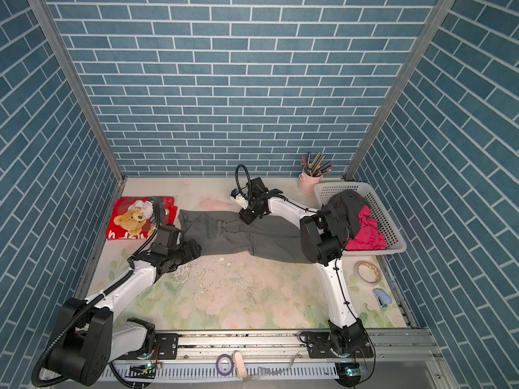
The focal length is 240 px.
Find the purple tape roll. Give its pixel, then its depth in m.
(224, 355), 0.741 m
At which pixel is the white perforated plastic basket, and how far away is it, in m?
(395, 243), 0.914 m
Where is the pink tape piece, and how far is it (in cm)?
(239, 362), 69.9 cm
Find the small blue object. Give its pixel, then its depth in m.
(383, 299), 0.825 m
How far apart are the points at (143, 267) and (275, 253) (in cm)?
56.8
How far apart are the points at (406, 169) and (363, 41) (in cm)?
47.0
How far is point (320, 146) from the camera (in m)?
1.127
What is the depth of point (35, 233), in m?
0.708
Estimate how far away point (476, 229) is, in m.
0.628
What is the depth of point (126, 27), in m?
0.764
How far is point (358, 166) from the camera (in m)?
1.195
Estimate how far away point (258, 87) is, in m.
0.915
